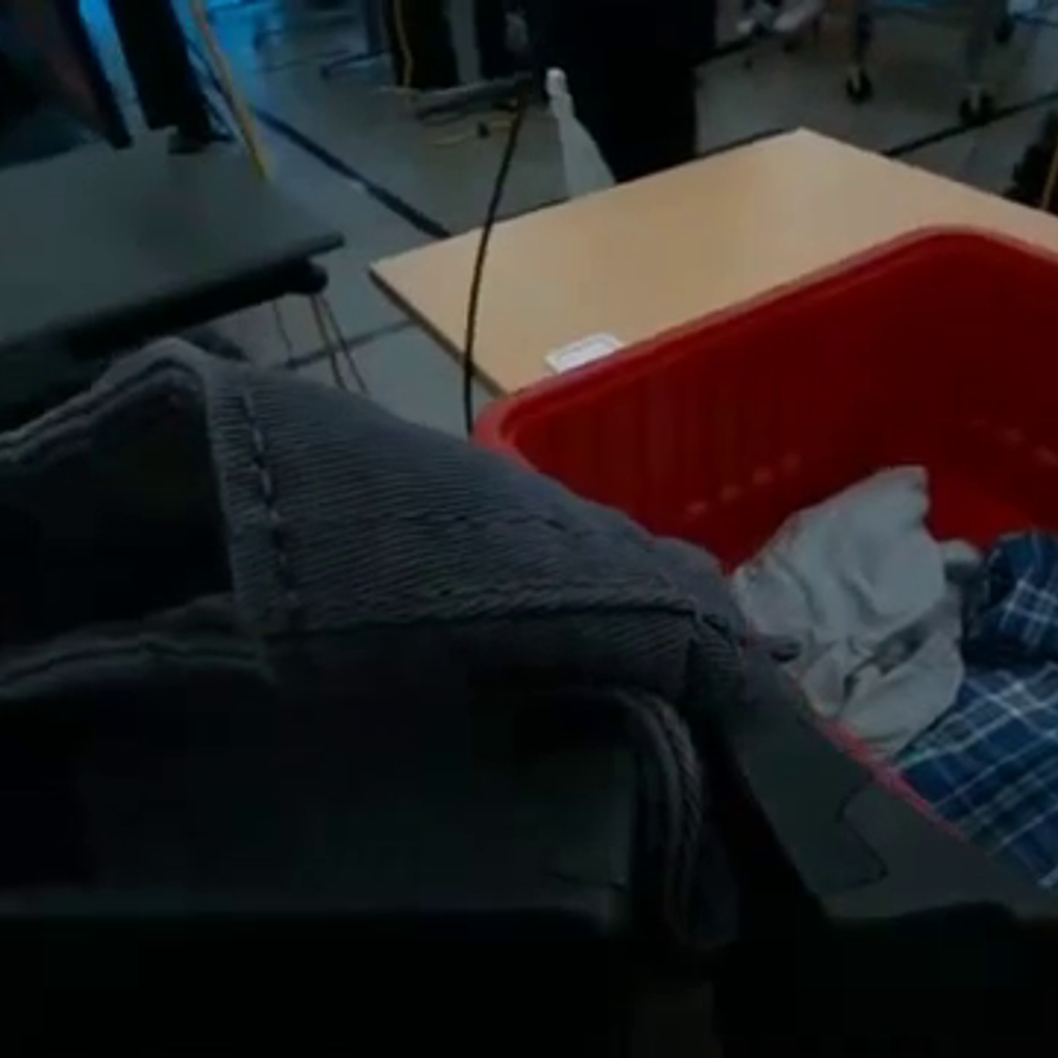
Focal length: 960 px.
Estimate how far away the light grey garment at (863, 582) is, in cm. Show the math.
Real span ≈ 16.3 cm
Edges: (810, 510), (951, 702)
Span in pixels = √((951 − 810)² + (702 − 510)²) = 238 px
Depth = focal length × real span / span in pixels = 960 × 16.3 / 238 = 65.7 cm
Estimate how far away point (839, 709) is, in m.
0.573
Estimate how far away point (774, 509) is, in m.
0.738
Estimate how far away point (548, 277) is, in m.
1.193
